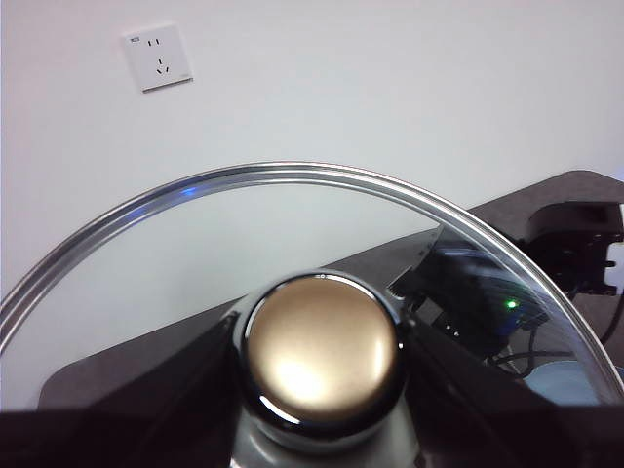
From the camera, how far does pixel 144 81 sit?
28.54 inches

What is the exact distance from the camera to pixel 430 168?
3.449 feet

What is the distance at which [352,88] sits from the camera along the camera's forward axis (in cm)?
88.8

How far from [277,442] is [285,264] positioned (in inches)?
35.82

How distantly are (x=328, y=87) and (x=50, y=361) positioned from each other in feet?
2.539

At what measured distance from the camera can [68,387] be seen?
83.2cm

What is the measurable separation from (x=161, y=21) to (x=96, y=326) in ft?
1.931

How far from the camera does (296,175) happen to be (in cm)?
24.0

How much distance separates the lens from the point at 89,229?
0.207 meters

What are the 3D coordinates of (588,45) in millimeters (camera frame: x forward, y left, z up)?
(1067, -647, 456)

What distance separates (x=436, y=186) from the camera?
1082mm

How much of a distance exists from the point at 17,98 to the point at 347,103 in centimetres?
56.5

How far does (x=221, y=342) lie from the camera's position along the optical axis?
0.106m

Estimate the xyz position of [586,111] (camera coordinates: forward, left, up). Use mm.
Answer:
(1158, -695, 321)

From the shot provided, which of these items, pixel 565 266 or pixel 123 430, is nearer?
pixel 123 430

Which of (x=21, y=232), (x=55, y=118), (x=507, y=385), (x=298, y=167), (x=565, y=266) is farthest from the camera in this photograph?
(x=21, y=232)

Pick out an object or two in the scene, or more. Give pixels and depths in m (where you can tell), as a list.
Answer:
- glass lid [292,173]
- wall socket [155,56]: 0.714 m

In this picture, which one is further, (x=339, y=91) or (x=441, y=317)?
(x=339, y=91)
